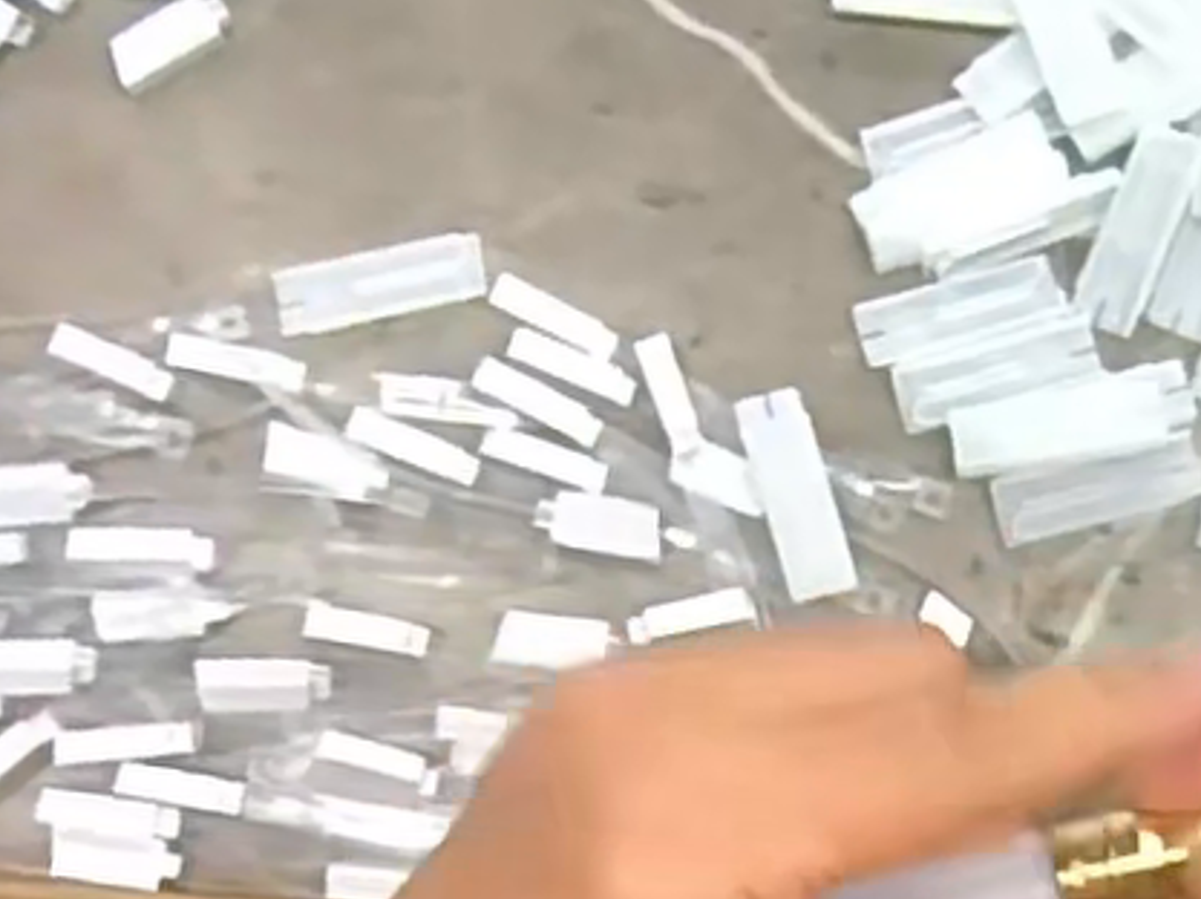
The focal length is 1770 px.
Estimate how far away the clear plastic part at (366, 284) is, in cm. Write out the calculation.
Edges: (275, 307), (485, 263)
Actual size ≈ 4.3 cm
Size in the image = √((485 - 275)² + (307 - 263)²) = 215 px
Depth = focal length · actual size / size in the image = 1770 · 4.3 / 215 = 35.4 cm
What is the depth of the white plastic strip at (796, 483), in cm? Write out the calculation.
Edges: (761, 394), (827, 599)
Actual size ≈ 4.2 cm
Size in the image = √((827 - 761)² + (599 - 394)²) = 215 px
Depth = focal length · actual size / size in the image = 1770 · 4.2 / 215 = 34.6 cm
